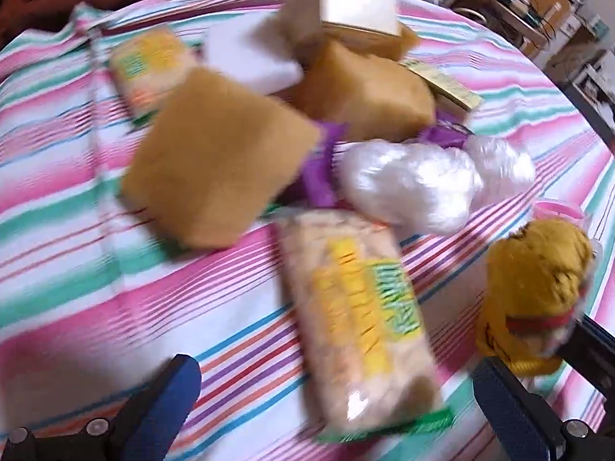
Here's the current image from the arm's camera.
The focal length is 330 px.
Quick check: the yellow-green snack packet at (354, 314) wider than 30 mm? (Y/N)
Y

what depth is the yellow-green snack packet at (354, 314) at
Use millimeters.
127 mm

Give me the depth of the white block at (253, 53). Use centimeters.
18.1 cm

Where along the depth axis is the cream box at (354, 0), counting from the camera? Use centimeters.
14.8 cm

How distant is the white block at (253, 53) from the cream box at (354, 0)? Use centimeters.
7.5 cm

